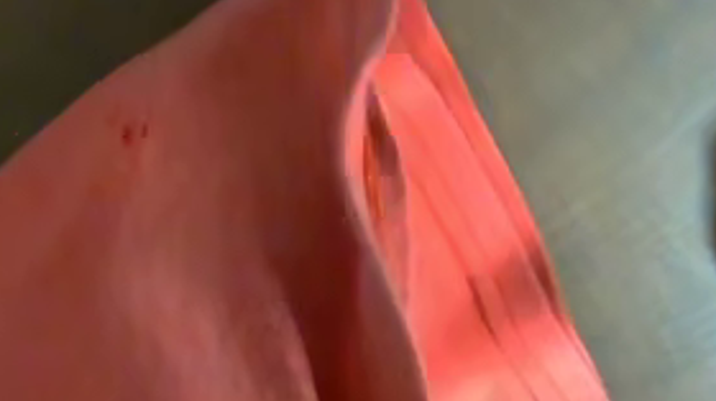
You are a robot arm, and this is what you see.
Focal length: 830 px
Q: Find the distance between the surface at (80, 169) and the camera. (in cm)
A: 18.3 cm
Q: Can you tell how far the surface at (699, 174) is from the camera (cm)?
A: 18.9 cm
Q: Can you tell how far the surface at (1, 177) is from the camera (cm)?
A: 18.8 cm
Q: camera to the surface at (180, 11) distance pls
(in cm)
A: 18.1 cm
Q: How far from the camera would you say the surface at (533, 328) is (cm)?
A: 19.4 cm
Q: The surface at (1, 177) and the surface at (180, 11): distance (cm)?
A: 5.6 cm
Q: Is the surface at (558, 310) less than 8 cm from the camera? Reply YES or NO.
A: NO
